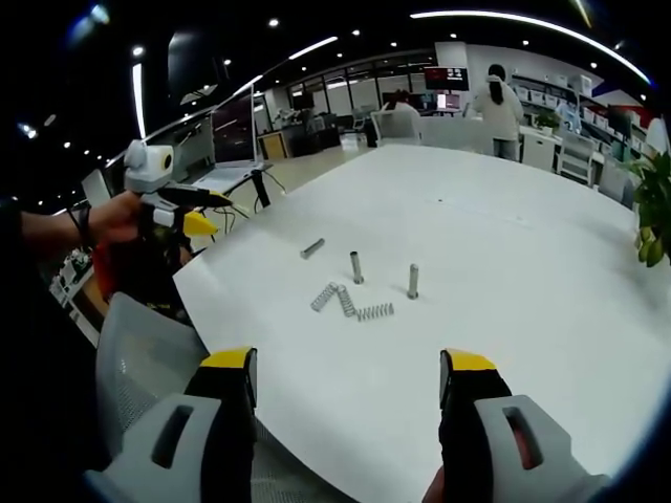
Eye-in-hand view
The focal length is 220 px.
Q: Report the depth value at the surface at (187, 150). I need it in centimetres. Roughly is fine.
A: From the viewpoint of this photo, the surface at (187, 150) is 428 cm away.
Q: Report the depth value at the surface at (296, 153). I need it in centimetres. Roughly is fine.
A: From the viewpoint of this photo, the surface at (296, 153) is 465 cm away.
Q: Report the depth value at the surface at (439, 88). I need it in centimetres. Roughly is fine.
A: From the viewpoint of this photo, the surface at (439, 88) is 232 cm away.
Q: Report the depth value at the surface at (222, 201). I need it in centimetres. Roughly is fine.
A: From the viewpoint of this photo, the surface at (222, 201) is 33 cm away.
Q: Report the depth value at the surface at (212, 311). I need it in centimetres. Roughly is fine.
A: From the viewpoint of this photo, the surface at (212, 311) is 36 cm away.
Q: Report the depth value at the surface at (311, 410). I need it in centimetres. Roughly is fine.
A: From the viewpoint of this photo, the surface at (311, 410) is 21 cm away.
